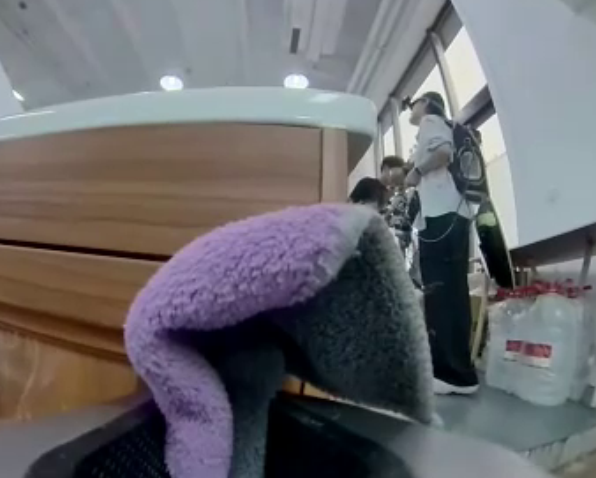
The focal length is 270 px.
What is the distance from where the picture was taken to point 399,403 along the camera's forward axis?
85 millimetres

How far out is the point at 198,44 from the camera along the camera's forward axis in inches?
163.67

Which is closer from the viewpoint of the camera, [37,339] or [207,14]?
[37,339]

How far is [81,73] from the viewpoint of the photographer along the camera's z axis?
3.931 m

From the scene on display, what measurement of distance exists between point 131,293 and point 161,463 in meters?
0.074

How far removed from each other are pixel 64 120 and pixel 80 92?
6594 mm

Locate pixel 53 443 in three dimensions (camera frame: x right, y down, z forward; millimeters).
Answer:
(-56, 51, 36)

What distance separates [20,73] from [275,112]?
6.338m

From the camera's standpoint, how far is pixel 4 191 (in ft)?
0.330

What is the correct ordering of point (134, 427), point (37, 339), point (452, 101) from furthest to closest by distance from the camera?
point (452, 101)
point (37, 339)
point (134, 427)

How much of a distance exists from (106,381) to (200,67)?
19.857ft

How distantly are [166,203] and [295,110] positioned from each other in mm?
82

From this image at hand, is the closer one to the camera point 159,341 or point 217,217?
point 159,341

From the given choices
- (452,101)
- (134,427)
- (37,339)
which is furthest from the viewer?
(452,101)

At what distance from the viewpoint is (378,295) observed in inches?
3.18

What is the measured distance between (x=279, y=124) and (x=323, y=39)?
526.5 cm

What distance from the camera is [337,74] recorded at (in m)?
4.918

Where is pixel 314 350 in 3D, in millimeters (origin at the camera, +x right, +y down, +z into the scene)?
(7, 40, 93)

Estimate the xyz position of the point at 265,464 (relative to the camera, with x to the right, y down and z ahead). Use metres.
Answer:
(-0.008, 0.091, 0.087)

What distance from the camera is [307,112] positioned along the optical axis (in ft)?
0.445

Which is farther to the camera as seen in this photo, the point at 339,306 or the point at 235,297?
the point at 339,306

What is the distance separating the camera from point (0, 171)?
0.102 metres

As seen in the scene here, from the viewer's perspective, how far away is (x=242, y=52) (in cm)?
439.8
